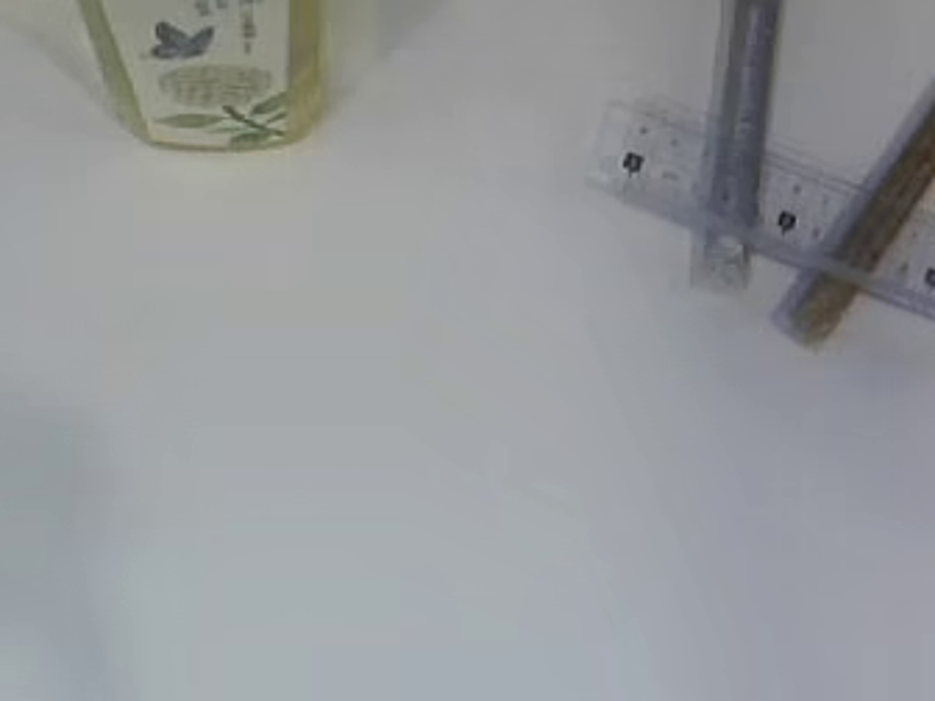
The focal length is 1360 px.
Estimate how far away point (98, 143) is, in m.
0.395
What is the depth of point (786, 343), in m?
0.428
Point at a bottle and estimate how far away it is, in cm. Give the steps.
Position in the image: (204, 31)
Edge pixels: (90, 43), (324, 43)
Apparent size = 324 - 90 = 234 px
Actual size ~ 5.8 cm
Depth = focal length * actual size / apparent size = 1360 * 5.8 / 234 = 33.7 cm
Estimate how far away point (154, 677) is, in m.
0.384
